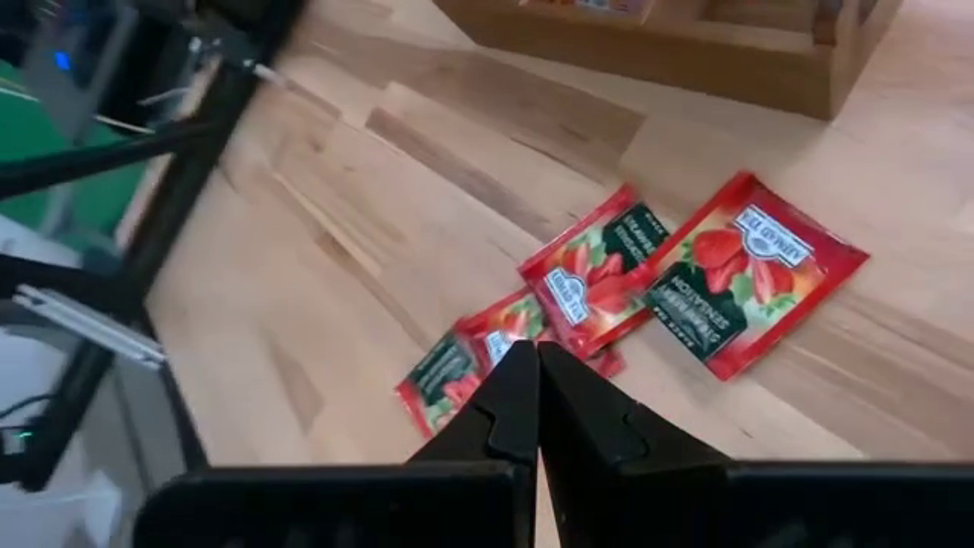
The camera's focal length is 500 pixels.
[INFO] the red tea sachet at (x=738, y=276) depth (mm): 215
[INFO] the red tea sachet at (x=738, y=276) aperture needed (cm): 7.4
